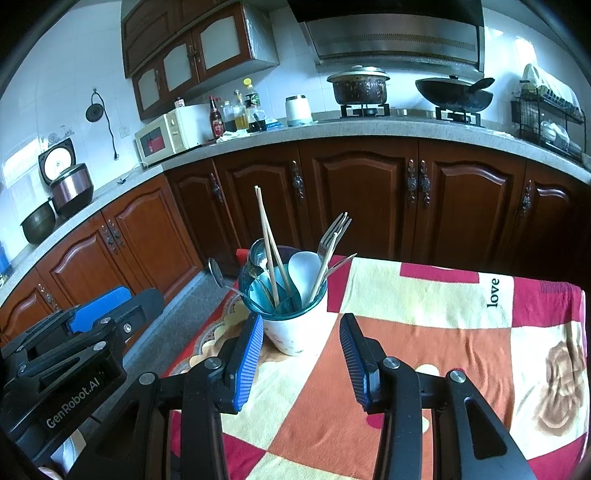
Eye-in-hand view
[request] What's the z-distance of the spot at pixel (113, 168) from the camera?
[reply] roughly 43.1 in
[request] Estimate how far the patchwork cloth located at (424, 354) lies from the spot at pixel (396, 163) in the physical scene.
[reply] roughly 22.4 in
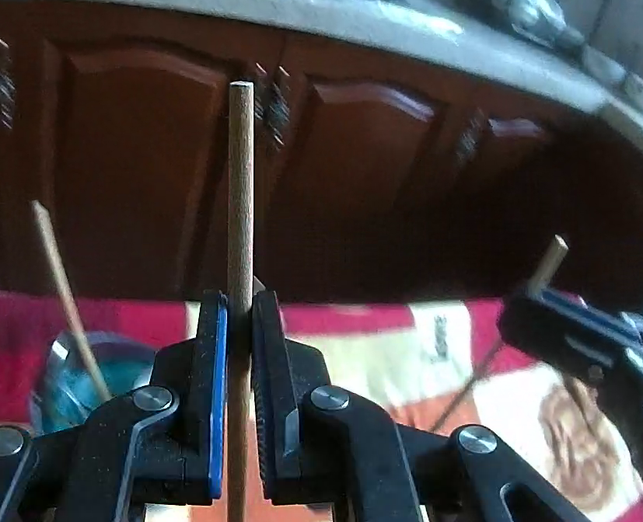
[request] What's the z-distance of the teal cup located at (78, 388) from the camera?
[reply] roughly 11.5 in
[request] Estimate how far the patterned cloth located at (396, 369) lies from the teal cup located at (78, 388) in the physical scene.
[reply] roughly 13.6 in
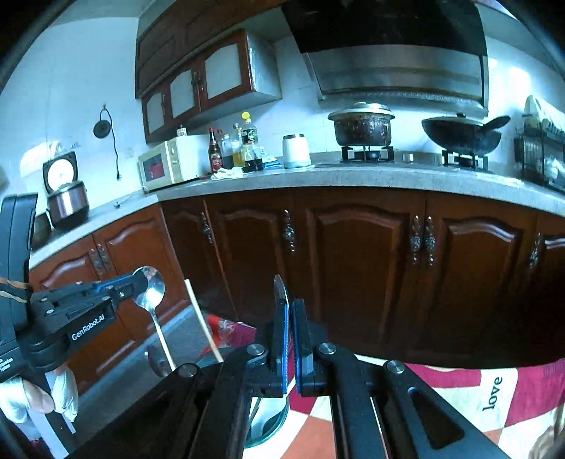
[request] What's the z-distance of the pot located at (362, 127) from the camera?
[reply] roughly 23.9 in
[request] Estimate how far the metal bowl located at (265, 424) lies from the pot located at (362, 127) in the physical scene.
[reply] roughly 30.9 in
